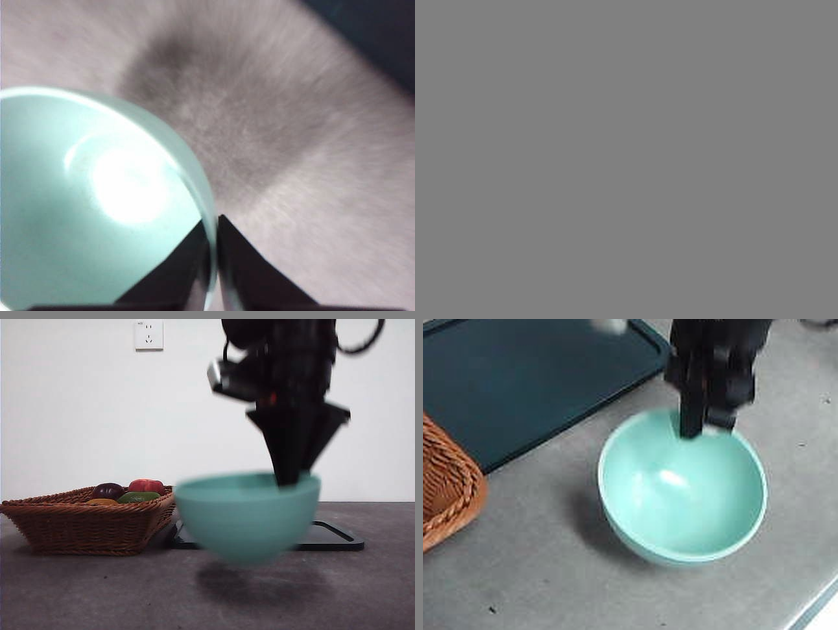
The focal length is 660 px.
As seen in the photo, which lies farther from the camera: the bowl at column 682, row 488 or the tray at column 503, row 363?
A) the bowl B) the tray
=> B)
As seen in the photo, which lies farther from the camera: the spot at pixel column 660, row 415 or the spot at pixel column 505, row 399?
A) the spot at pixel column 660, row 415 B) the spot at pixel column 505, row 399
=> B)
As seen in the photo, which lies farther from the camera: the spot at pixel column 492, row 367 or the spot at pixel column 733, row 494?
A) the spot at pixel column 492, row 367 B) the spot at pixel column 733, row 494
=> A)
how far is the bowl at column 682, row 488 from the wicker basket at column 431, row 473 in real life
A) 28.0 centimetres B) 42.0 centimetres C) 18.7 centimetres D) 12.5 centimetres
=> C)
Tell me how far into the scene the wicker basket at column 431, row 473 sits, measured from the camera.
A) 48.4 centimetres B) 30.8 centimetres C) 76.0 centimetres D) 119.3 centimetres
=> A)
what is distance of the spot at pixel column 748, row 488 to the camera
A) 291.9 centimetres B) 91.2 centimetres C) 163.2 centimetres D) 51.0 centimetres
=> D)
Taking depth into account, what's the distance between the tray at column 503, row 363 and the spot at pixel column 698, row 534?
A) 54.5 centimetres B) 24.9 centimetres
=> B)
